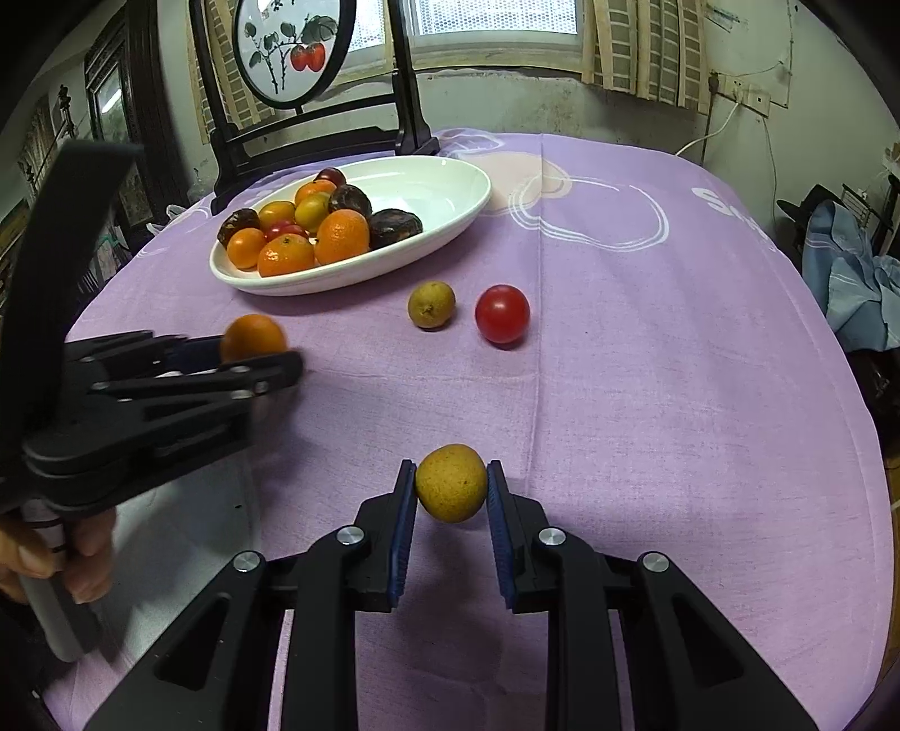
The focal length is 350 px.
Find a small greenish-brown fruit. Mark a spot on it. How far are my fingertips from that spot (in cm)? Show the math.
Where the fingertips would meet: at (454, 479), depth ≈ 12.9 cm
Small greenish-brown fruit: at (432, 300), depth ≈ 18.4 cm
Ahead = object depth - fingertip depth = 18.4 - 12.9 = 5.5 cm
Right of the fingertips ≈ -1.1 cm
Down from the fingertips ≈ -8.2 cm
Distance = √(ahead² + right² + down²) = √(5.5² + (-1.1)² + (-8.2)²) = 9.9 cm
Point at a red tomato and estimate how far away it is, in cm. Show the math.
Pixel: (501, 310)
Edges: (502, 284), (502, 344)
Apparent size = 344 - 284 = 60 px
Physical size ≈ 3.1 cm
Depth = focal length · physical size / apparent size = 350 · 3.1 / 60 = 18.1 cm
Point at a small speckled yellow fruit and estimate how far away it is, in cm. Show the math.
Pixel: (451, 478)
Edges: (435, 450), (469, 517)
Apparent size = √((469 - 435)² + (517 - 450)²) = 75 px
Physical size ≈ 2.5 cm
Depth = focal length · physical size / apparent size = 350 · 2.5 / 75 = 11.7 cm
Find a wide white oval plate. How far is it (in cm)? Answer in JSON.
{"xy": [445, 191], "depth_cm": 29.5}
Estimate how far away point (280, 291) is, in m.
0.198
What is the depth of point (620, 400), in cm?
15.1
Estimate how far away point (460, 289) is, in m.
0.216
